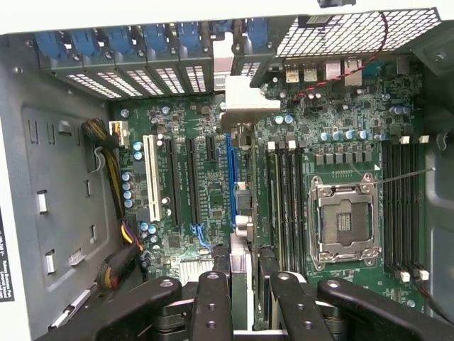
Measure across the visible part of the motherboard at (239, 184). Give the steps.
Real size ≈ 31.7 cm
Edges: (123, 184), (423, 186)
Size in the image = √((423 − 123)² + (186 − 184)²) = 300 px
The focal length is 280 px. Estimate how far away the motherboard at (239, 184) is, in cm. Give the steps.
Depth = focal length × real size ÷ size in the image = 280 × 31.7 ÷ 300 = 29.6 cm
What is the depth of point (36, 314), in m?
0.157
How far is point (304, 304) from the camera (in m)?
0.086
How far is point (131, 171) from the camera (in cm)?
28.6
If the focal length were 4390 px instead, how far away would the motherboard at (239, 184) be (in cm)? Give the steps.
Depth = focal length × real size ÷ size in the image = 4390 × 31.7 ÷ 300 = 463.9 cm
